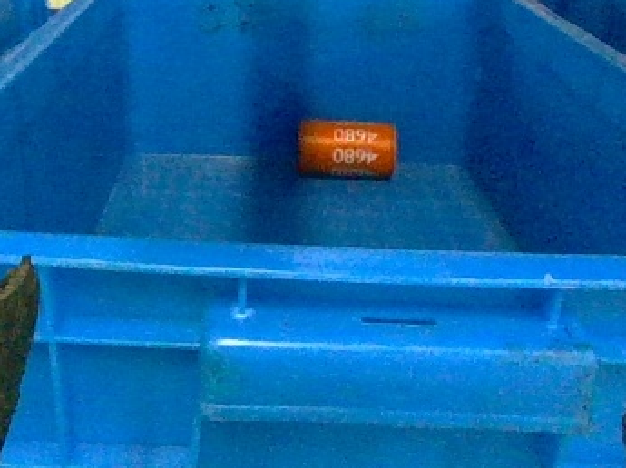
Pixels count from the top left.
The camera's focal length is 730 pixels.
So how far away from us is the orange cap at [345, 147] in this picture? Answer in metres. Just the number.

0.577

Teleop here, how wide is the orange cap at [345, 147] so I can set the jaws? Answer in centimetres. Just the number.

4.5

